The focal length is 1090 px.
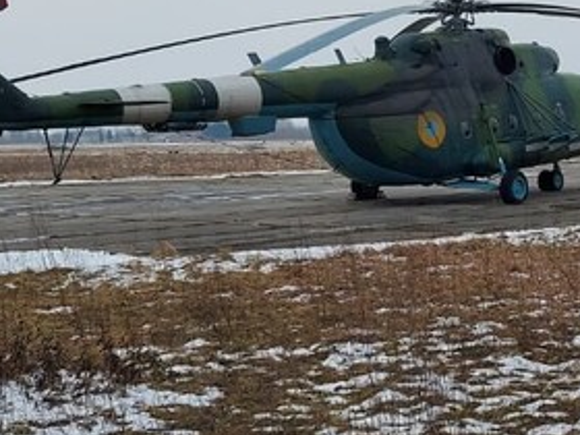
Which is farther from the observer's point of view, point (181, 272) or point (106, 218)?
point (106, 218)

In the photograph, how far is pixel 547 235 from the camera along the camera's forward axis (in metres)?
15.7

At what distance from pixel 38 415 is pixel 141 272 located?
595cm

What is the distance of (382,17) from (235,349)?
968cm

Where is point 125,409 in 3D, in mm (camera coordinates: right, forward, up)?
(-1116, 7555, -1308)

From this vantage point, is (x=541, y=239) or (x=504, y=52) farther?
(x=504, y=52)

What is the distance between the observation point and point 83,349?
9.15 m

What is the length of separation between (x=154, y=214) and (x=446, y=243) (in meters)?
8.48

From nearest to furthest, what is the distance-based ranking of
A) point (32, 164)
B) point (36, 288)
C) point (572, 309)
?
1. point (572, 309)
2. point (36, 288)
3. point (32, 164)

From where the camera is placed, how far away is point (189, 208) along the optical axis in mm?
23450

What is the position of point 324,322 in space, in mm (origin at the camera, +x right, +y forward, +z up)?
(318, 10057, -966)

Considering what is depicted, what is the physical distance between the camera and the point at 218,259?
1415 cm

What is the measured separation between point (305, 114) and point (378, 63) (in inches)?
74.3

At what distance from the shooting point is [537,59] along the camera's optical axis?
22.3 m

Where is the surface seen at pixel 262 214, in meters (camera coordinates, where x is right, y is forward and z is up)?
(-0.53, 21.18, 0.06)

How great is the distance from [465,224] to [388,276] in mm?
5776

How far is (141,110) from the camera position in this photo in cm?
1662

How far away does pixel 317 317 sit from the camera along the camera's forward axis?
1026cm

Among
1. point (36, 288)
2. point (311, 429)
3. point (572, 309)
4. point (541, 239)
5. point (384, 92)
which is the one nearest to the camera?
point (311, 429)

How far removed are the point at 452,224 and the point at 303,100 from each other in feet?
11.2

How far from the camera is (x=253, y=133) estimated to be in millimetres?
18147

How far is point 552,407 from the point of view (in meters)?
7.03

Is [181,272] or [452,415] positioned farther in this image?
[181,272]
